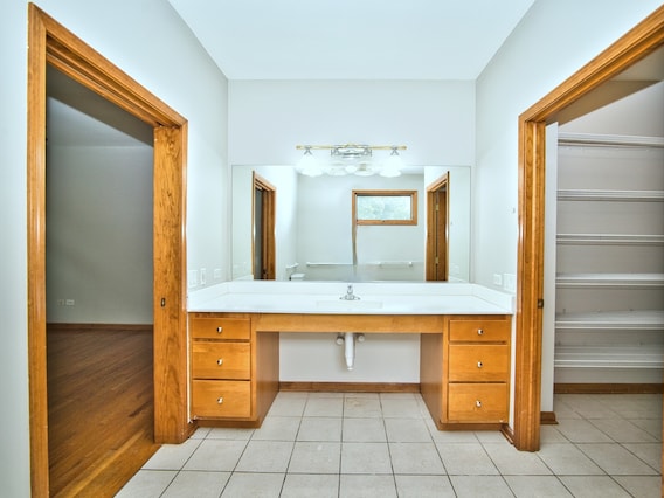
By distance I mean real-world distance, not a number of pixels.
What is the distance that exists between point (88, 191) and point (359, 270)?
4331 mm

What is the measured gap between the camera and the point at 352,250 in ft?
9.61

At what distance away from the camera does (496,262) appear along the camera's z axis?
92.9 inches

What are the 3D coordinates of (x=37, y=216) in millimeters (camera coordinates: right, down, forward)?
(-976, -107, 1202)

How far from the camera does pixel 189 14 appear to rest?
6.87ft

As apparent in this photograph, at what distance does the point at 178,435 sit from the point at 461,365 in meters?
1.81

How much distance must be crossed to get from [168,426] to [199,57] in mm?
2385

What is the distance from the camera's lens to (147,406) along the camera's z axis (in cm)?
268

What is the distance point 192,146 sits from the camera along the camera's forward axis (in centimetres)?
229

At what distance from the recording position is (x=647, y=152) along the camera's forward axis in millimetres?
2735

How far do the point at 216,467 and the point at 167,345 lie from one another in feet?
2.49

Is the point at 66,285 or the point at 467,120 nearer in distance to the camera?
the point at 467,120

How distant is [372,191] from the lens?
2907mm

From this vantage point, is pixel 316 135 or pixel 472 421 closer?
pixel 472 421

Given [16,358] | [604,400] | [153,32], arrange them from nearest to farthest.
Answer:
[16,358], [153,32], [604,400]

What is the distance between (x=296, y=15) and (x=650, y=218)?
10.2 ft

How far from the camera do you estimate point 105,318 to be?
504 cm

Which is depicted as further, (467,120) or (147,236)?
(147,236)

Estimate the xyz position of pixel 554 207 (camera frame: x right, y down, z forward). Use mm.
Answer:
(1491, -277, 2255)

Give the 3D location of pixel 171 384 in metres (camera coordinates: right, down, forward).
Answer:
(-0.99, 0.83, 2.19)

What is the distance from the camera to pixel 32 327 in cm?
119

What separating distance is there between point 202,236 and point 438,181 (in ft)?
6.13

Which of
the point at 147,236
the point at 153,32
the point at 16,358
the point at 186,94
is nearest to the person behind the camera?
the point at 16,358
